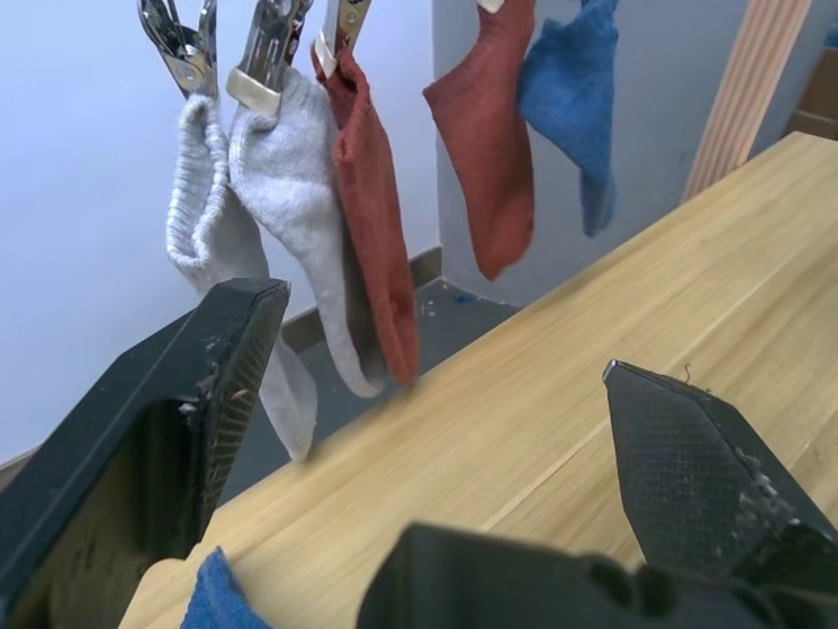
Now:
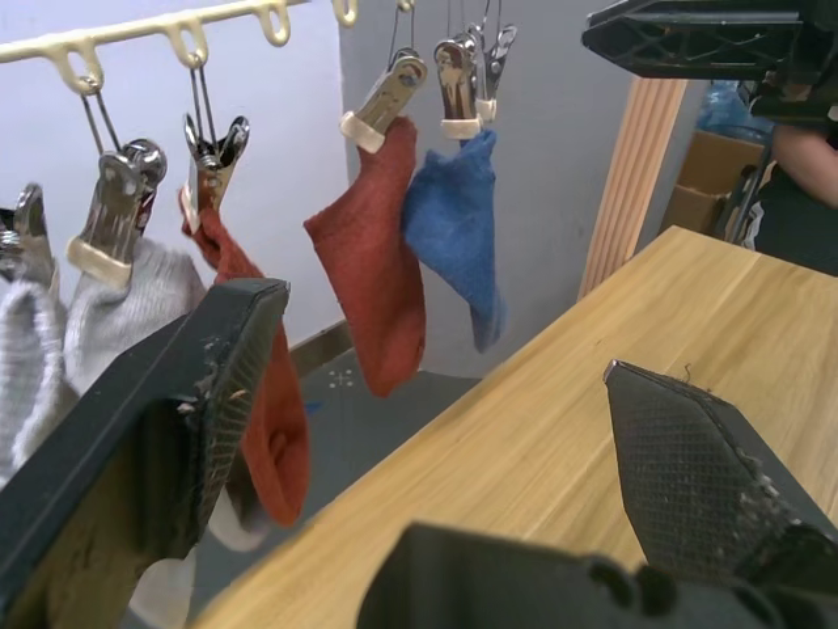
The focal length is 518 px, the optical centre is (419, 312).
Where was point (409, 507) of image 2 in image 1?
[505, 379]
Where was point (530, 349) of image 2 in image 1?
[631, 246]
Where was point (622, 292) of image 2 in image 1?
[732, 195]
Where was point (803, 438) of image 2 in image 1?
out of view
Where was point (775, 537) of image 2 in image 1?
on the gripper
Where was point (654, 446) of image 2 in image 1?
on the gripper
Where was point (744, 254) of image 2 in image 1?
out of view
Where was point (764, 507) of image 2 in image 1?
on the gripper
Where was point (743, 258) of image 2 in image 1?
out of view
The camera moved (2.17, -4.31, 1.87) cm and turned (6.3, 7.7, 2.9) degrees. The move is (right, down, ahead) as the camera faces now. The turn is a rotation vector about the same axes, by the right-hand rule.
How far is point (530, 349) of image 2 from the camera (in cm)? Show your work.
Same point in image 1: (631, 246)
Lens distortion: small
Without the rotation = (631, 246) rotated by (-6.3, -7.7, -2.9) degrees = (550, 297)
Disparity in y = 297 − 349 = -52 px
Pixels from centre = 297 − 312 = -15 px
Depth = (focal length × move down − pixels from centre × move ahead) / disparity = (518 × (-4.31) − (-15) × 1.87) / (-52) = (-2232.58 − (-28.05)) / (-52) = -2204.53 / (-52) = 42.4 cm
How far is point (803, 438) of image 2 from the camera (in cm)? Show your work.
Same point in image 1: out of view, so can't triangulate
Estimated depth ≈ 30.2 cm
